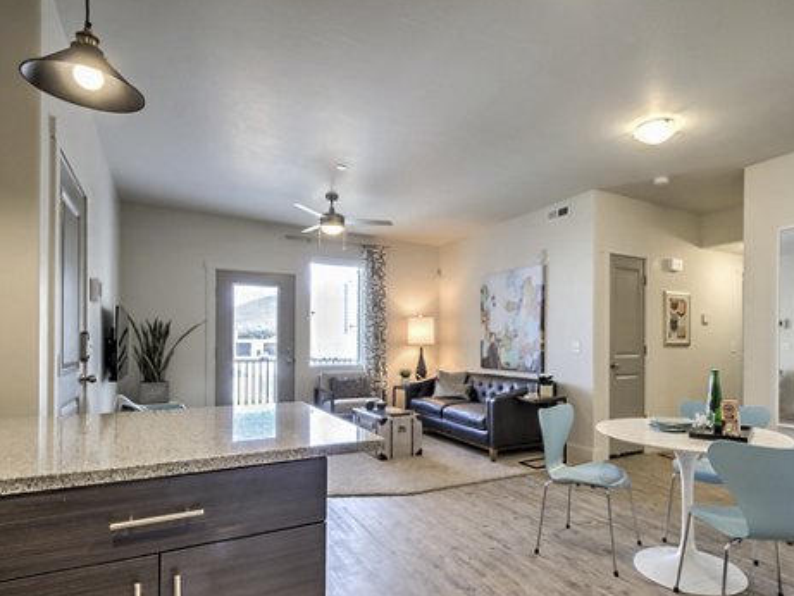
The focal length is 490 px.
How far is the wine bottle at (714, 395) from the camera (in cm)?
265.0
